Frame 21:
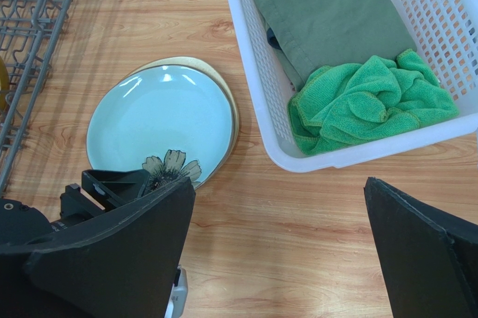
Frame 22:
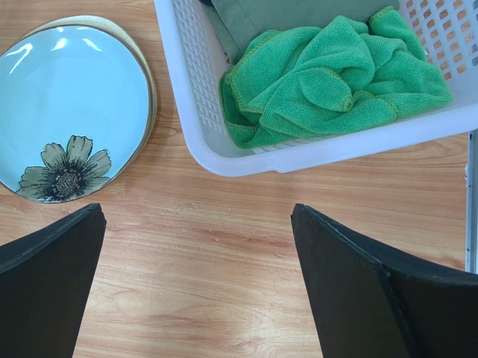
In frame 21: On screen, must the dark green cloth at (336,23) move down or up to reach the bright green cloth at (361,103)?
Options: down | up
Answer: down
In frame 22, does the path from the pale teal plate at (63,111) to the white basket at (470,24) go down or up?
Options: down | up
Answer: up
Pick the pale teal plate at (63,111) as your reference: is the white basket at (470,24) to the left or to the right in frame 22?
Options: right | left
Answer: right
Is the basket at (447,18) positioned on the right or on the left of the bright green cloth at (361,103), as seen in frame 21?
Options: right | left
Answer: right
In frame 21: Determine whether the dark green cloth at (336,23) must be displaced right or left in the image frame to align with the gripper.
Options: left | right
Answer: left
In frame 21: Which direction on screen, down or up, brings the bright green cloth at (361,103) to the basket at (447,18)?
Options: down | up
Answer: up
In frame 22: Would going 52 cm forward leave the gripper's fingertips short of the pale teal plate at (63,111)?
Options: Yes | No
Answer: No
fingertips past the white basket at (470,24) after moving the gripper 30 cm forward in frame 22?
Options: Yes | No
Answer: Yes
